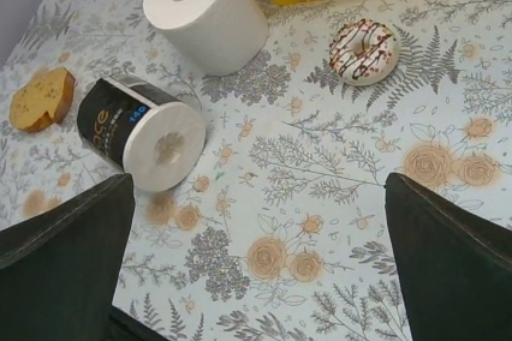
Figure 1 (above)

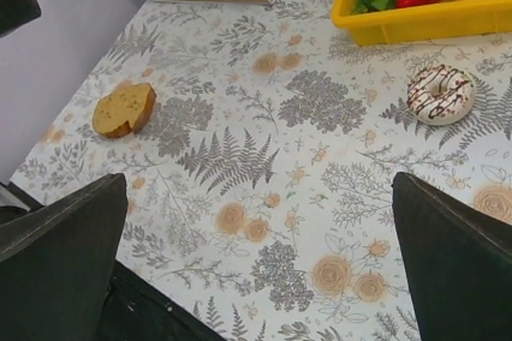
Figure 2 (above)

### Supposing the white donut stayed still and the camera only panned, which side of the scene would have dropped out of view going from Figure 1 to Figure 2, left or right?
Right

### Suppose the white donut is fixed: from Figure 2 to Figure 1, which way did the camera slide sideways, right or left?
Right

